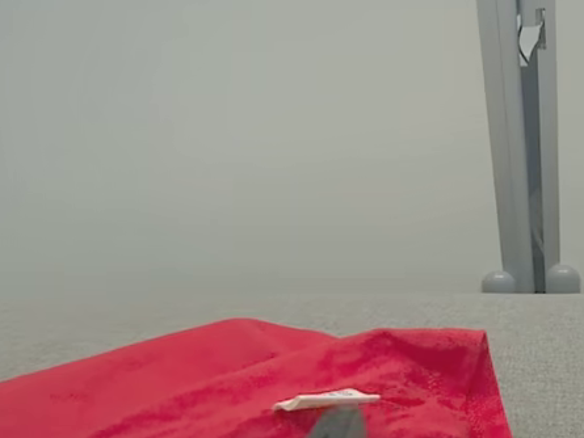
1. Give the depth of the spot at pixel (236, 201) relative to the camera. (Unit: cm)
That's 81.4 centimetres.
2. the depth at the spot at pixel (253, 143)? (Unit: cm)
Maybe 77.6 centimetres.
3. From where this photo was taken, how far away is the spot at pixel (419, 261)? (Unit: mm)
It's roughly 753 millimetres from the lens.
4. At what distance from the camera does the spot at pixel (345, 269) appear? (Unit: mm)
Close to 795 millimetres.
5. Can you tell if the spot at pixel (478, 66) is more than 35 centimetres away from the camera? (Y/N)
Y.
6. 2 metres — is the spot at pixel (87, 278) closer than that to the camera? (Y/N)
Y.
